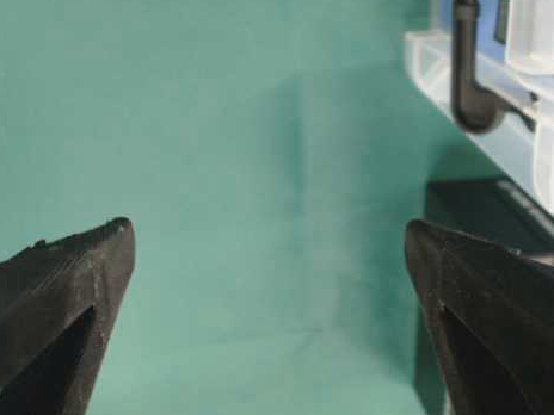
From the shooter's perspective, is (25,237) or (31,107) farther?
(25,237)

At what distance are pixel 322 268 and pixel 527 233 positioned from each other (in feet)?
0.382

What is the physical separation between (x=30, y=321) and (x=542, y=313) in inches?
2.88

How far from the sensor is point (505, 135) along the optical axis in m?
0.308

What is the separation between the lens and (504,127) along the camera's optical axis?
0.311 metres

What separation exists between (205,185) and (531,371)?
0.995 ft

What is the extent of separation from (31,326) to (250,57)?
27.5 centimetres

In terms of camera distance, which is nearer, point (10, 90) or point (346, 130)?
point (10, 90)

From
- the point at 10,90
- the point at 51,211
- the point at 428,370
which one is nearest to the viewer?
the point at 10,90

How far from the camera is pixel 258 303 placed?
432 mm

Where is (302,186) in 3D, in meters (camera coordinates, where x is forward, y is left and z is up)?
(0.406, -0.014, 0.011)

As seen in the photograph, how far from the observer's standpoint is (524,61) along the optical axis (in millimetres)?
229

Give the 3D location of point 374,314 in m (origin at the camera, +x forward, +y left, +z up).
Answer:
(0.451, -0.058, -0.063)

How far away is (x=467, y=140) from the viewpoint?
41.3cm

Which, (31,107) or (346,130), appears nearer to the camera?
(31,107)

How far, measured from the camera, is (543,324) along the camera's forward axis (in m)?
0.100

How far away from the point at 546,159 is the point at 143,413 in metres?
0.300

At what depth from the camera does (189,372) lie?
445 mm

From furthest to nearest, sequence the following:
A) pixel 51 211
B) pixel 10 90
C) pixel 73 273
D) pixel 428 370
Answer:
pixel 428 370
pixel 51 211
pixel 10 90
pixel 73 273

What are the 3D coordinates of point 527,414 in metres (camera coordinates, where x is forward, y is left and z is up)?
(0.128, -0.042, -0.035)

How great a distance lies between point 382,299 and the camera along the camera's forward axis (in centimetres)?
44.7

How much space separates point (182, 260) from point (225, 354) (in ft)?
0.226

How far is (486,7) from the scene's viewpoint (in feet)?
1.004
